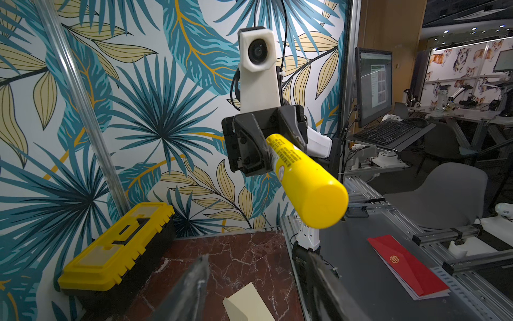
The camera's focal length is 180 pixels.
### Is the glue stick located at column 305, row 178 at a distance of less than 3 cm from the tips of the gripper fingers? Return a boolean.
False

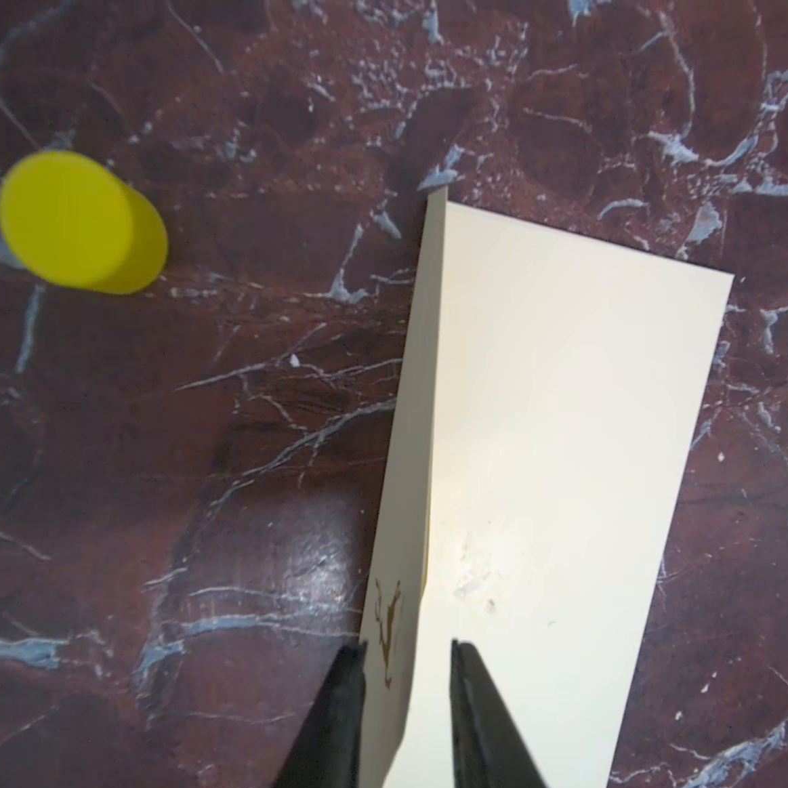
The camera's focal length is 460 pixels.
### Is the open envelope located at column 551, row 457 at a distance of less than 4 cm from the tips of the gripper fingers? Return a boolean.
False

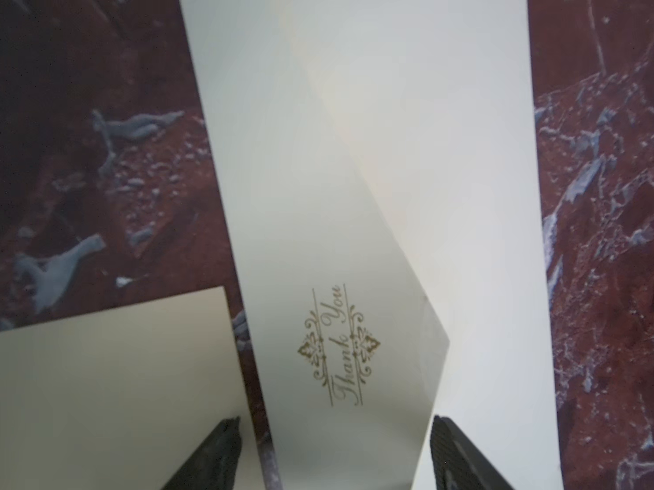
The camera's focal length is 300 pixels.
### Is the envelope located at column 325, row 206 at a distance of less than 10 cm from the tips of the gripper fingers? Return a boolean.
True

